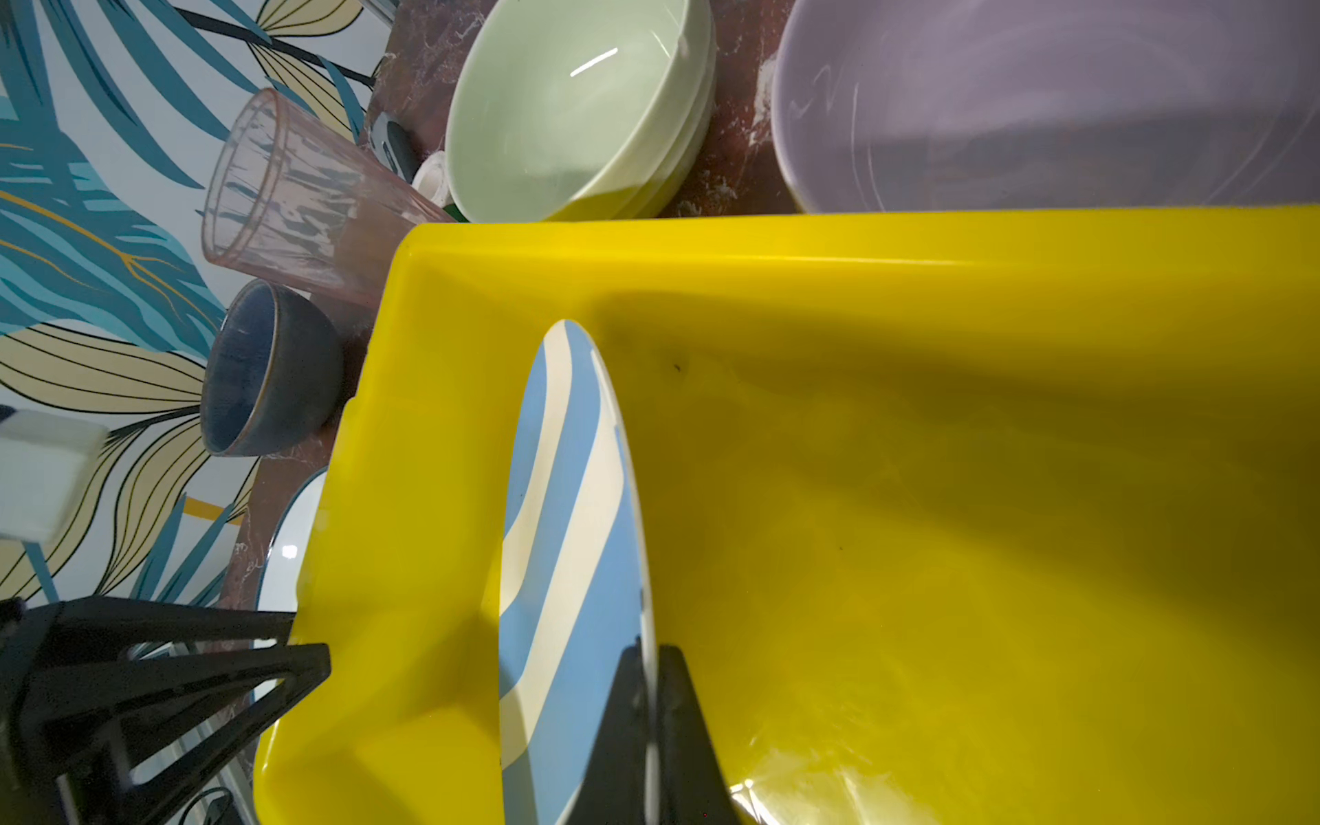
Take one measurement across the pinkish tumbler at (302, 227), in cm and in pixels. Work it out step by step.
True size ≈ 7.7 cm
Edges: (266, 279), (358, 148)
Size in the image = sqrt((358 - 266)^2 + (279 - 148)^2) = 160 px
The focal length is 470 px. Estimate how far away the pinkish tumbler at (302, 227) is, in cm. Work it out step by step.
Depth = focal length * true size / size in the image = 470 * 7.7 / 160 = 22.6 cm
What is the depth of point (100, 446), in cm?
44.6
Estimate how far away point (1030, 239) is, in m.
0.089
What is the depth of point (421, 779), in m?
0.218
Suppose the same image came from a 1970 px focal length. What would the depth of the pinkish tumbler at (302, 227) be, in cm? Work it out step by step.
Depth = focal length * true size / size in the image = 1970 * 7.7 / 160 = 94.8 cm
